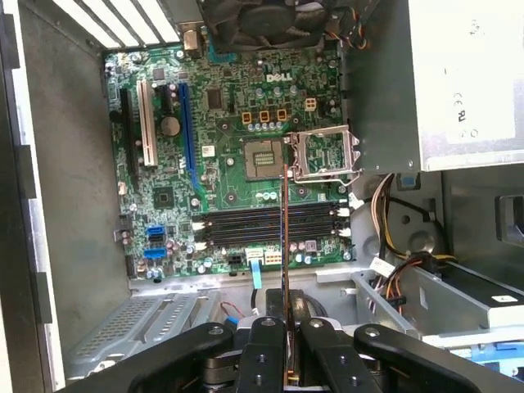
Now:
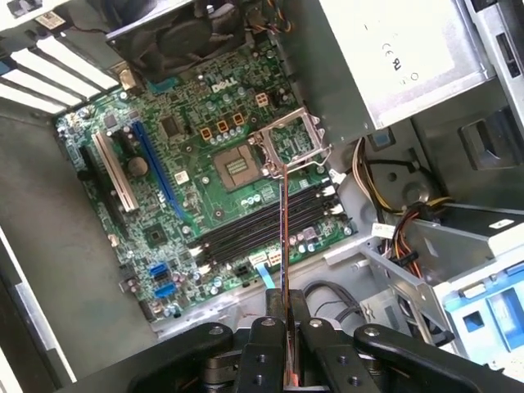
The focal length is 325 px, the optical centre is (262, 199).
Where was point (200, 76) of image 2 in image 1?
[259, 61]
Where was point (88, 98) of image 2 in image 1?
[145, 44]
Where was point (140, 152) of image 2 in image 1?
[177, 114]
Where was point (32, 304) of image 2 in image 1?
[38, 223]
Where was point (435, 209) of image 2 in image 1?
[439, 263]
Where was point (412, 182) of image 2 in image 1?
[422, 231]
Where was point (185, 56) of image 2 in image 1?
[257, 38]
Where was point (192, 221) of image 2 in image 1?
[204, 196]
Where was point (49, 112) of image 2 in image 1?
[103, 45]
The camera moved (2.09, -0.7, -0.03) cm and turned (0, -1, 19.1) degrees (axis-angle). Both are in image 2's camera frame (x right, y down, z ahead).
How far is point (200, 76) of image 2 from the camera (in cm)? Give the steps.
In image 1: (259, 61)
Lens distortion: small
Corrected for the turn = (259, 61) rotated by (0, 1, -19.1) degrees = (220, 69)
Disparity in x = 220 - 200 = 20 px
Pixels from centre = 220 - 262 = -42 px
Depth = (focal length * move right - pixels from centre * move ahead) / disparity = (325 * 2.09 - (-42) * (-0.03)) / 20 = (679.25 - 1.26) / 20 = 677.99 / 20 = 33.9 cm
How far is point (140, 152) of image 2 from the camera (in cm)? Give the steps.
In image 1: (177, 114)
Lens distortion: small
Corrected for the turn = (177, 114) rotated by (0, 1, -19.1) degrees = (160, 146)
Disparity in x = 160 - 140 = 20 px
Pixels from centre = 160 - 262 = -102 px
Depth = (focal length * move right - pixels from centre * move ahead) / disparity = (325 * 2.09 - (-102) * (-0.03)) / 20 = (679.25 - 3.06) / 20 = 676.19 / 20 = 33.8 cm
